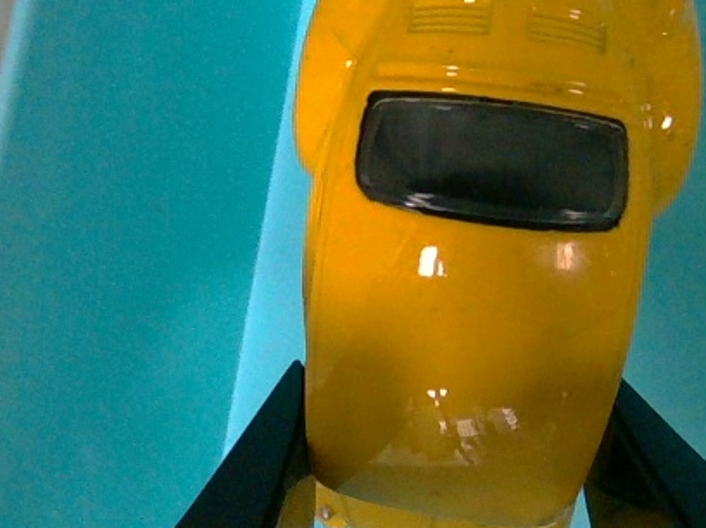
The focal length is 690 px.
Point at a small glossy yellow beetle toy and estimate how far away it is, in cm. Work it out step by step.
Position in the image: (499, 100)
Endpoints: (308, 222), (651, 222)
Apparent span = 651 - 308 = 343 px
Actual span ~ 3.6 cm
Distance from the camera = focal length * actual span / apparent span = 690 * 3.6 / 343 = 7.2 cm
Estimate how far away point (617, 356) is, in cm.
7.4
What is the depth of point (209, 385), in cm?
20.9
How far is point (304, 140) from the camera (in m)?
0.084
